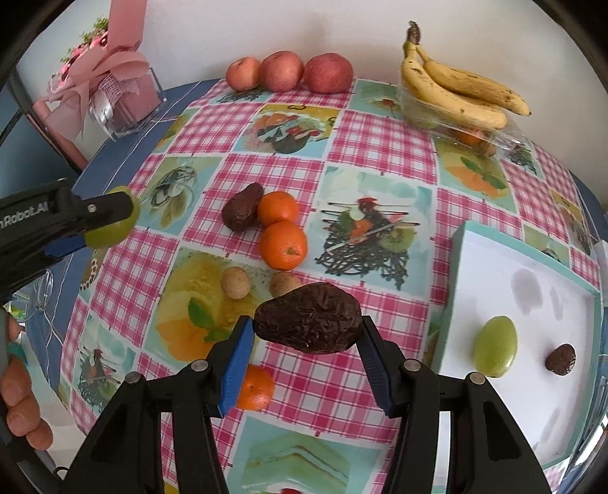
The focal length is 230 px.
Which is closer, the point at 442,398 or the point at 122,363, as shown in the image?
the point at 442,398

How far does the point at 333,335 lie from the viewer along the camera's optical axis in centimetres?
9.5

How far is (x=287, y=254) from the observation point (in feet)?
0.56

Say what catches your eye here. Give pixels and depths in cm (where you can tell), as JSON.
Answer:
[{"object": "green fruit", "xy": [495, 346], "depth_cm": 12.0}, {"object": "small dark fruit", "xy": [561, 359]}, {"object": "white tray", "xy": [532, 380]}, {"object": "dark wrinkled avocado", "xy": [309, 323], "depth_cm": 9.8}]

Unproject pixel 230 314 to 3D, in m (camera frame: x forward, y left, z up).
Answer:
(0.186, 0.061, -0.044)

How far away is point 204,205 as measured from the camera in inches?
9.15

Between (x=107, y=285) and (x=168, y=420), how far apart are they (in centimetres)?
17.4

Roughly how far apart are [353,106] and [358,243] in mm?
224

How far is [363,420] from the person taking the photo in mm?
144

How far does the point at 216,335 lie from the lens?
7.09 inches

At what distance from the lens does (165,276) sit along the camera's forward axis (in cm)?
20.5

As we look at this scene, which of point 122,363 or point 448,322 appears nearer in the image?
point 448,322

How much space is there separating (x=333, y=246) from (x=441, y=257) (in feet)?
0.33

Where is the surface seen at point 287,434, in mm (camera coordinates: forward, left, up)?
(144, 12, -135)

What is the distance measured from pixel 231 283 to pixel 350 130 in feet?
0.73

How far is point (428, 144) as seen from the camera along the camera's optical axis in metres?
0.23

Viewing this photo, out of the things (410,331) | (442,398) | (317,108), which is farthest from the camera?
(317,108)

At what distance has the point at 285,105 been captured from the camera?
287mm
